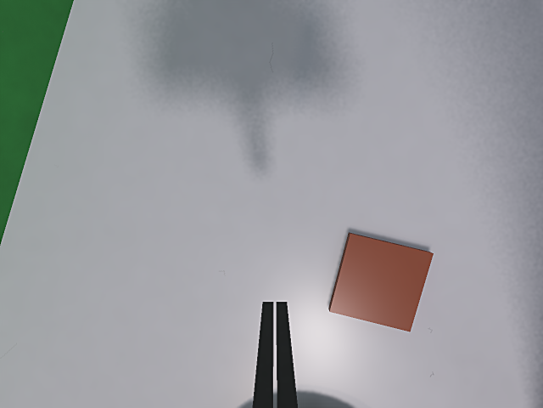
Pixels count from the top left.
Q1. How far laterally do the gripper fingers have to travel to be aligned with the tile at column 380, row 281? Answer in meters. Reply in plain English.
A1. To be in line with the tile at column 380, row 281, the fingertips should slide 0.078 meters right.

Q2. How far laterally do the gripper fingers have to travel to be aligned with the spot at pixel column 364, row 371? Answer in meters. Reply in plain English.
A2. To be in line with the spot at pixel column 364, row 371, the fingertips should slide 0.071 meters right.

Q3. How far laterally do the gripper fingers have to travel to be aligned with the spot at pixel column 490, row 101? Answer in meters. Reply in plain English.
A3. To be in line with the spot at pixel column 490, row 101, the fingertips should slide 0.152 meters right.

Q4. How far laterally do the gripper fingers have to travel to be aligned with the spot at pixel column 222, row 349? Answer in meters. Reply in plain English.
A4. To be in line with the spot at pixel column 222, row 349, the fingertips should slide 0.042 meters left.

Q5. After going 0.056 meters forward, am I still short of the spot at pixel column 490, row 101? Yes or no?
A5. yes

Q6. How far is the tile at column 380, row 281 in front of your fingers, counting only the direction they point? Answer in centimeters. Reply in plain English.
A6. Along the gripper's pointing direction, the tile at column 380, row 281 lies ahead of the fingertips by 8.9 centimeters.

